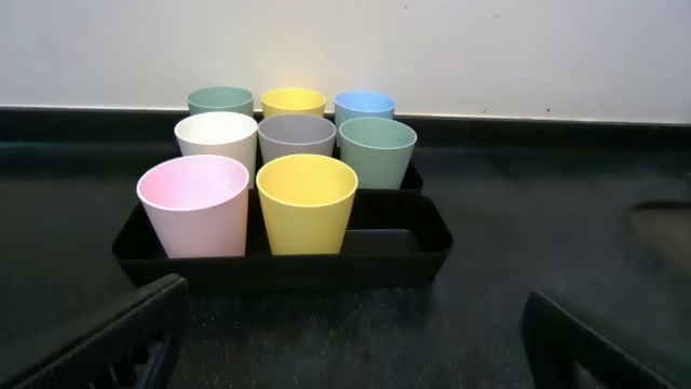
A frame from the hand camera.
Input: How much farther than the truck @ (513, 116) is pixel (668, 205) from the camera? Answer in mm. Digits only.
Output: Can't see any truck
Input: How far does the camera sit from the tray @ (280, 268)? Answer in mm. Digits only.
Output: 261
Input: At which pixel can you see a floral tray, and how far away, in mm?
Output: No floral tray in view
